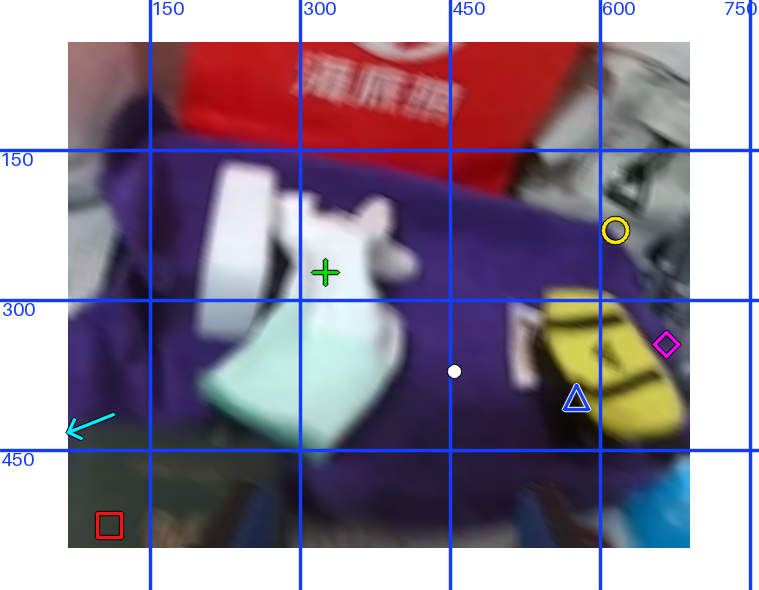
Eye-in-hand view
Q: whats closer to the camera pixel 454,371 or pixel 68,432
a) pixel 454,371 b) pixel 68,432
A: b)
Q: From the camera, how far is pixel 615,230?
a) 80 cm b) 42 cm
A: b)
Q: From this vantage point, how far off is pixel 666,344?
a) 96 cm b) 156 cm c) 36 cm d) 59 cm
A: c)
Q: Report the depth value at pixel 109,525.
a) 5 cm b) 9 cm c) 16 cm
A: c)
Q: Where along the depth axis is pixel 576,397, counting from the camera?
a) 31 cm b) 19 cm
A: a)
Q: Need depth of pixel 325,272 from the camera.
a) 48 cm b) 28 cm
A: b)
